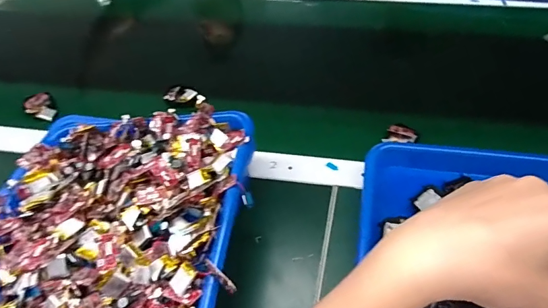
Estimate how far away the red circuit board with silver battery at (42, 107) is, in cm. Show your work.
Edge pixels: (22, 107), (57, 108)
Real span ~ 5.1 cm
Apparent span = sqrt((57 - 22)**2 + (108 - 107)**2) = 35 px
Focal length ~ 390 px
Distance from the camera = focal length * real span / apparent span = 390 * 5.1 / 35 = 56.8 cm
